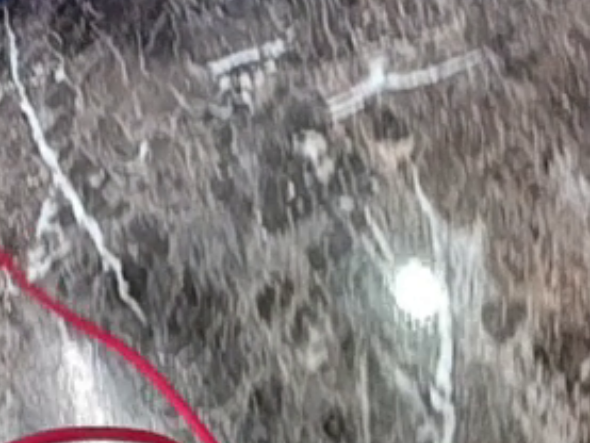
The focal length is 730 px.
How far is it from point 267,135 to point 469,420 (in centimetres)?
15.2

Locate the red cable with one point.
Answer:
(37, 439)

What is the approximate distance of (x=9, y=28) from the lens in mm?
433

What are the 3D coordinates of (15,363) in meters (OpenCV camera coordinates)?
(-0.121, 0.058, 0.294)

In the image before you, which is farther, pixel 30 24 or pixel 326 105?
pixel 30 24

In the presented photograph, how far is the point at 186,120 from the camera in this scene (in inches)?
13.20

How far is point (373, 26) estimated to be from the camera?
33.2cm

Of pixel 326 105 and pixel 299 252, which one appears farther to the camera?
pixel 326 105

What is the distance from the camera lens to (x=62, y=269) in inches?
12.28

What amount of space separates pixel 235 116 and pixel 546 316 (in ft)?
0.540

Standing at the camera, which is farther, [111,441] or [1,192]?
[1,192]

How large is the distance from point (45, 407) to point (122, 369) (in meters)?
0.038

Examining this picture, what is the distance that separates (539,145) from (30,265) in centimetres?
22.6

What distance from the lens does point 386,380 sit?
24.2 cm

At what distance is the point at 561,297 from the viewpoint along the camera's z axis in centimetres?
23.8

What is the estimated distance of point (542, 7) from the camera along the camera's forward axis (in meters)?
0.310

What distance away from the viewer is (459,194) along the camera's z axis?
271mm

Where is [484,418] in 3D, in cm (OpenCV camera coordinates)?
(6.1, 6.3, 22.4)
